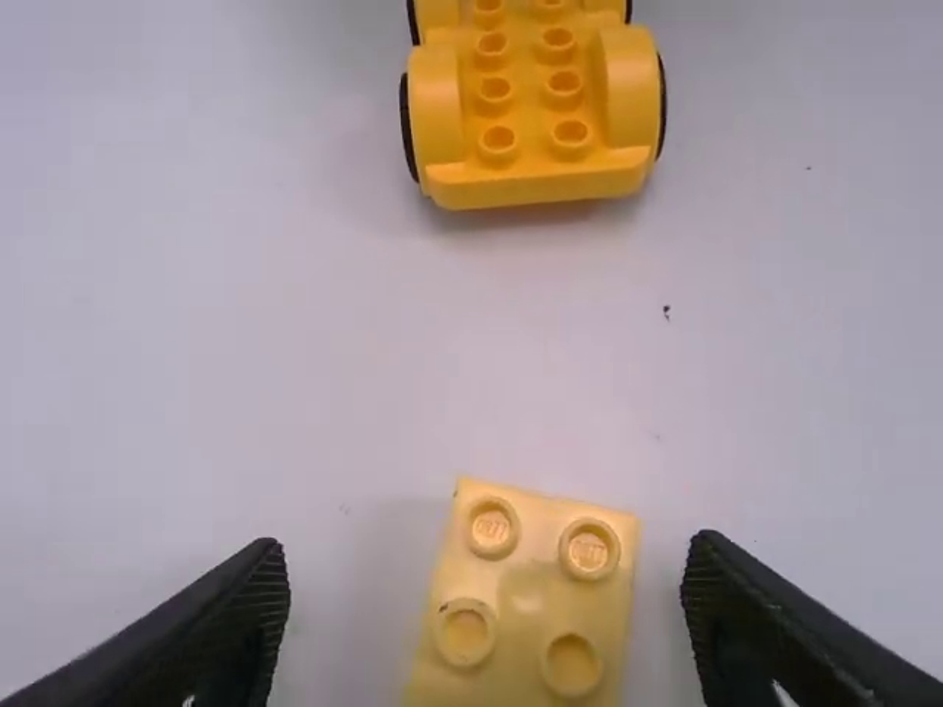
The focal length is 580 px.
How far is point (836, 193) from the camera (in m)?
0.144
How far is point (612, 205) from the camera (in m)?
0.148
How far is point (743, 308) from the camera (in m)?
0.133
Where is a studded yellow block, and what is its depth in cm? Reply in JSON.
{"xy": [525, 625], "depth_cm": 9.1}
